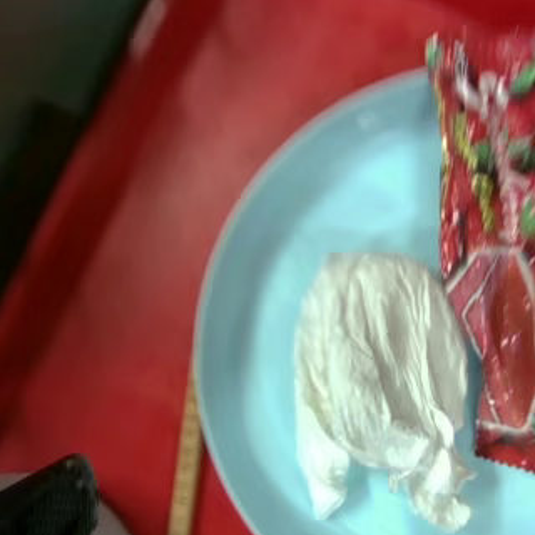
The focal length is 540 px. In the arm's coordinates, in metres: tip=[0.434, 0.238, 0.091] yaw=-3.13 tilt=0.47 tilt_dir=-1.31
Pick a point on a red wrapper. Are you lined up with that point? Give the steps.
Red wrapper: at (524, 86)
Spot straight below the gripper: (371, 408)
Gap right in the image ≈ 0.043 m
Gap up in the image ≈ 0.094 m
Image right, in the arm's axes = (cos(yaw), sin(yaw)) = (cos(-3.13), sin(-3.13)) = (-1.000, -0.012)
Image up, in the arm's axes = (-sin(yaw), cos(yaw)) = (0.012, -1.000)
Move = gap right × image right + gap up × image up = 0.043 × (-1.000, -0.012) + 0.094 × (0.012, -1.000) = (-0.042, -0.095) m
New position = tip + move = (0.434, 0.238) + (-0.042, -0.095) = (0.392, 0.143) m
Distance to move = √((-0.042)² + (-0.095)²) = 0.104 m
Lined up (within 0.02 m)? 0.104 ≥ 0.02, so no
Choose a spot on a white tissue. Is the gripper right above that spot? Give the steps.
White tissue: at (378, 341)
Spot straight below the gripper: (371, 408)
Gap right in the image ≈ 0.001 m
Gap up in the image ≈ 0.020 m
Image right, in the arm's axes = (cos(yaw), sin(yaw)) = (cos(-3.13), sin(-3.13)) = (-1.000, -0.012)
Image up, in the arm's axes = (-sin(yaw), cos(yaw)) = (0.012, -1.000)
Move = gap right × image right + gap up × image up = 0.001 × (-1.000, -0.012) + 0.020 × (0.012, -1.000) = (-0.001, -0.020) m
New position = tip + move = (0.434, 0.238) + (-0.001, -0.020) = (0.433, 0.218) m
Distance to move = √((-0.001)² + (-0.020)²) = 0.02002 m
Lined up (within 0.02 m)? 0.02002 ≥ 0.02, so no
